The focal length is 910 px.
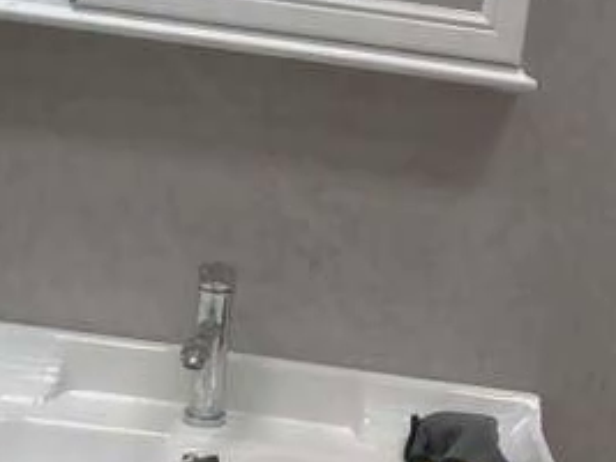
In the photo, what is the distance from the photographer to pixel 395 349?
3.452 feet

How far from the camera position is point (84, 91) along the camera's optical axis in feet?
3.45

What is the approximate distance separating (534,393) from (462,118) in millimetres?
331

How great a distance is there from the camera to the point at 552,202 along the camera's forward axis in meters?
1.01

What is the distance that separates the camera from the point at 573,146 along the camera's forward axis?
1.00 m

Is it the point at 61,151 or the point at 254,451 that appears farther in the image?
the point at 61,151

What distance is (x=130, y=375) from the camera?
1065mm

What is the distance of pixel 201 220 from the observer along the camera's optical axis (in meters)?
1.06

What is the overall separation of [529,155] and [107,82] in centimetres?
48.2

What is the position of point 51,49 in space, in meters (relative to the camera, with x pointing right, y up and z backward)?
(-0.284, 0.202, -1.048)

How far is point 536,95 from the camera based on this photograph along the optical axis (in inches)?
39.07

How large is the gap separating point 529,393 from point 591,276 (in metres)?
0.16

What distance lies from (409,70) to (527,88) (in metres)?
0.12

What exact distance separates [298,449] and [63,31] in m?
0.53

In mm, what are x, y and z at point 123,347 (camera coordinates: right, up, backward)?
(-212, -136, -1068)

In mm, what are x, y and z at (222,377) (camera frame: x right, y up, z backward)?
(-93, -163, -1010)

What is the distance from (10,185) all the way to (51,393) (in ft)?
0.80

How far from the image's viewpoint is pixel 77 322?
3.570 ft

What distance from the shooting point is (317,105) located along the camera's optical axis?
1025 millimetres
